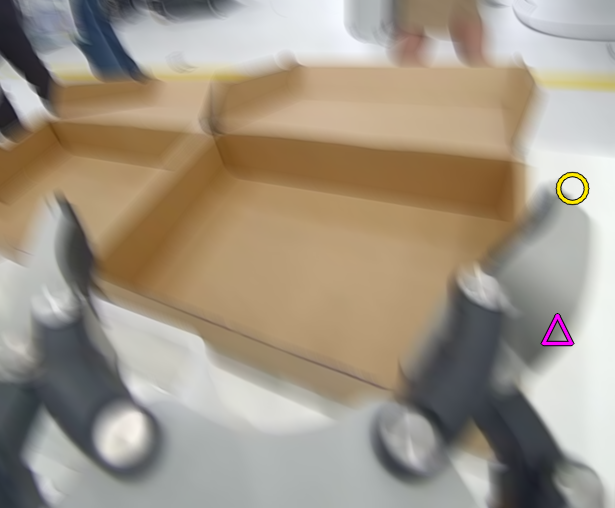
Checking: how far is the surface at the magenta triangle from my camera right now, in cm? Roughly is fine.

Estimated at 9 centimeters.

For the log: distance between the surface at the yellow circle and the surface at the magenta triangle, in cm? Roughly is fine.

The distance is about 36 centimeters.

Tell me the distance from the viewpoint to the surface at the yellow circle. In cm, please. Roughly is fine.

About 37 centimeters.

